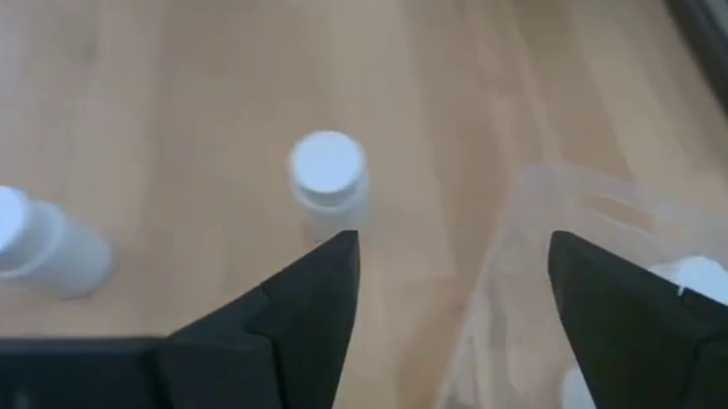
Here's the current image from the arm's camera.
Using column numbers that increase to the right, is the column of the bottle located at column 43, row 251 the smaller number compared with the round cap located at column 328, row 157? Yes.
If the round cap located at column 328, row 157 is nudged a bit to the left in the camera view, does the horizontal gap between it and the bottle located at column 43, row 251 shrink? Yes.
Rejecting the object shown higher in the frame, which of the bottle located at column 43, row 251 or the round cap located at column 328, row 157 would be chosen? The bottle.
